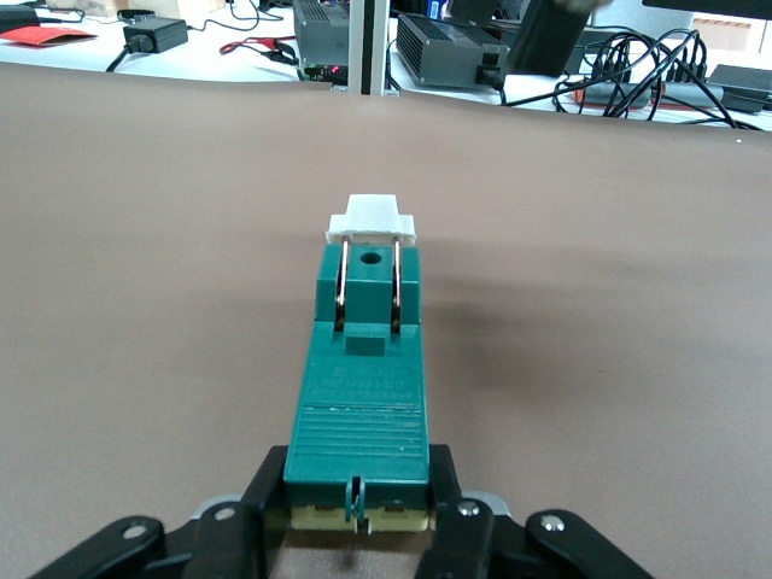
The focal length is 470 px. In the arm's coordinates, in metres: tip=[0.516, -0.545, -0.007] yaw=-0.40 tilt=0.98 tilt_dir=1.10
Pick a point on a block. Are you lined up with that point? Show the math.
Block: pixel (363, 386)
Spot straight below the gripper: (360, 471)
Gap right in the image ≈ -0.001 m
Gap up in the image ≈ 0.015 m
Image right, in the arm's axes = (cos(yaw), sin(yaw)) = (cos(-0.40), sin(-0.40)) = (0.921, -0.389)
Image up, in the arm's axes = (-sin(yaw), cos(yaw)) = (0.389, 0.921)
Move = gap right × image right + gap up × image up = -0.001 × (0.921, -0.389) + 0.015 × (0.389, 0.921) = (0.005, 0.014) m
New position = tip + move = (0.516, -0.545) + (0.005, 0.014) = (0.521, -0.531) m
Distance to move = √(0.005² + 0.014²) = 0.015 m
Lined up (within 0.02 m)? 0.015 < 0.02, so yes
